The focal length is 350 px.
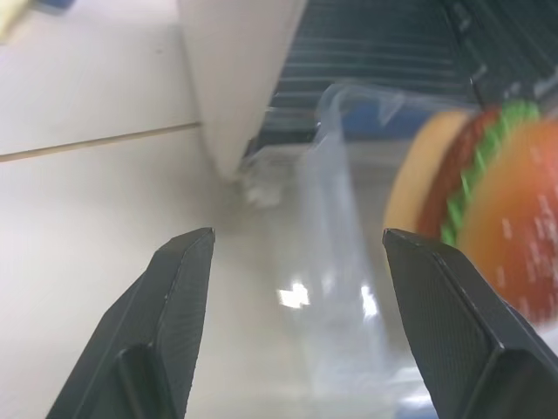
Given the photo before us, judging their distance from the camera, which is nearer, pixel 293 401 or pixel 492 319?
pixel 492 319

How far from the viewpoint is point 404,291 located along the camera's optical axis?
0.294 feet

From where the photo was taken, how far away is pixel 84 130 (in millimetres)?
229

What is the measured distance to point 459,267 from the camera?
0.07 metres

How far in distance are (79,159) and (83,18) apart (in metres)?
0.13

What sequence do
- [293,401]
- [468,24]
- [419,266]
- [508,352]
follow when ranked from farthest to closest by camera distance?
[468,24]
[293,401]
[419,266]
[508,352]

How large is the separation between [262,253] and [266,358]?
0.06 m

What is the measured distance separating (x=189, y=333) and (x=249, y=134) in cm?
12.2

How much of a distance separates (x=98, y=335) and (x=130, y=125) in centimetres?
20.8

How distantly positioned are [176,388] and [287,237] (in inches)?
6.28

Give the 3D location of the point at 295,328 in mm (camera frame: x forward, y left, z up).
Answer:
(198, -9, -68)

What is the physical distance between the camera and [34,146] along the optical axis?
21.7 centimetres

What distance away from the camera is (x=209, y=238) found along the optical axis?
0.312ft

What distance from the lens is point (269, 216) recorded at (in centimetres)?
22.6

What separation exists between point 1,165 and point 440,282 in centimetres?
25.1

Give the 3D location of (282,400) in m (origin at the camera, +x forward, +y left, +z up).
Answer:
(0.181, -0.002, -0.100)

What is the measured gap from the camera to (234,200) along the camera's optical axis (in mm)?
227

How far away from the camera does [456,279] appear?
0.07 meters

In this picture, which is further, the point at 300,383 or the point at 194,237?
the point at 300,383

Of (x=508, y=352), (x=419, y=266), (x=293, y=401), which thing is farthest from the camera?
(x=293, y=401)

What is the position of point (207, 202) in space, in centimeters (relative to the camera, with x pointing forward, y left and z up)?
(22.3, 4.7, 0.6)

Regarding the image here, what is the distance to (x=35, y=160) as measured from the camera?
0.702 feet

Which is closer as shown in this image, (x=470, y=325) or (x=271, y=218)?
(x=470, y=325)
